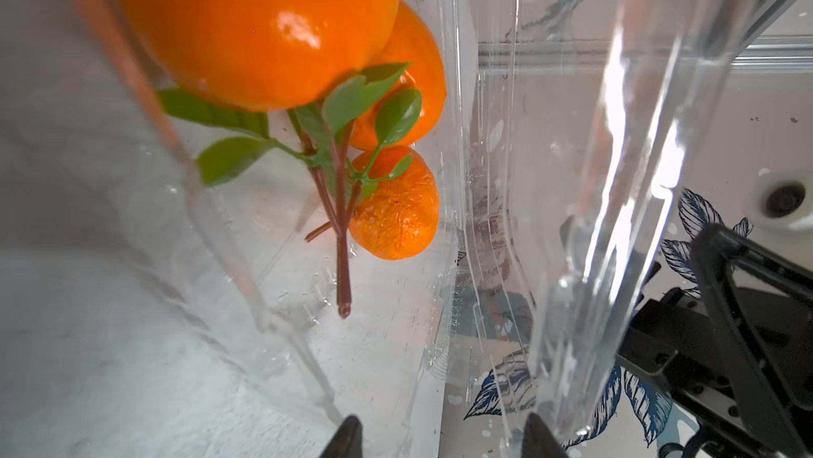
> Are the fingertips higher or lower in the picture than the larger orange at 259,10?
lower
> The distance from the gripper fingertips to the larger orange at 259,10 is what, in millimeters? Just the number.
102
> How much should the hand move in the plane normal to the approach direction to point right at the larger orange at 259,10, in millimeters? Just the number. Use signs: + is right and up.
(-37, 93)
